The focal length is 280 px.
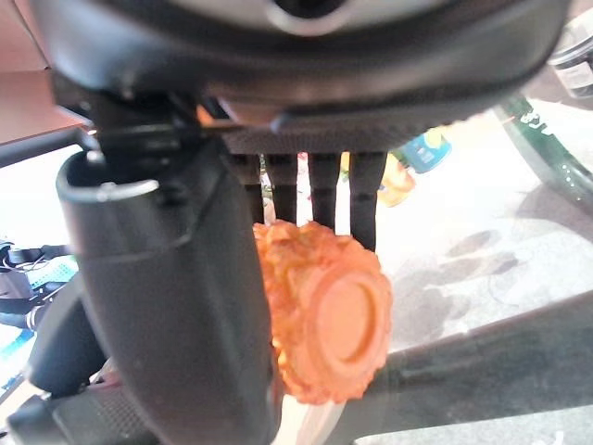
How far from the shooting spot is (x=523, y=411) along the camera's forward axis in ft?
0.589

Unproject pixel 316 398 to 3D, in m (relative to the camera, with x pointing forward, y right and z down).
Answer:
(0.099, 0.008, 0.059)

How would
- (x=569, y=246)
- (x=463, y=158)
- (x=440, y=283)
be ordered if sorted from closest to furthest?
(x=569, y=246) → (x=440, y=283) → (x=463, y=158)

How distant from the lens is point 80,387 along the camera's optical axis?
0.366 ft

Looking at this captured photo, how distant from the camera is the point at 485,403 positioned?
201 mm

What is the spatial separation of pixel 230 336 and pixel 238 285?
0.036ft

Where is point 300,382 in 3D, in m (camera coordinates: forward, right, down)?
(0.094, 0.002, 0.051)

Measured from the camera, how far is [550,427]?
16.2 centimetres

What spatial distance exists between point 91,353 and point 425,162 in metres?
0.448

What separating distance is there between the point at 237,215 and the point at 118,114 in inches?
1.07

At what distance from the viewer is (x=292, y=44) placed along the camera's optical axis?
42 mm

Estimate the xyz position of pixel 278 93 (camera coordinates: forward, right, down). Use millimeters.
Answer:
(48, -3, -24)

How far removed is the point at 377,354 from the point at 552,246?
236 millimetres

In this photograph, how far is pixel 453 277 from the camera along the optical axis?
0.995 ft

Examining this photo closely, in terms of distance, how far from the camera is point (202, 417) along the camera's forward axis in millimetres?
64

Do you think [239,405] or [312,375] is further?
[312,375]

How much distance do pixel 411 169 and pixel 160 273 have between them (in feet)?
1.530

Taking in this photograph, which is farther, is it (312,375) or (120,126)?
(312,375)

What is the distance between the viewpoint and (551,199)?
270 millimetres

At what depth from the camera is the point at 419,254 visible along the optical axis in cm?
37.2

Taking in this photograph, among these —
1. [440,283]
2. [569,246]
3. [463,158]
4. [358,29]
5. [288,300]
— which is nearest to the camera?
[358,29]

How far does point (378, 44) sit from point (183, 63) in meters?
0.030

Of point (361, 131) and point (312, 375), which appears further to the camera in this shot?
point (312, 375)
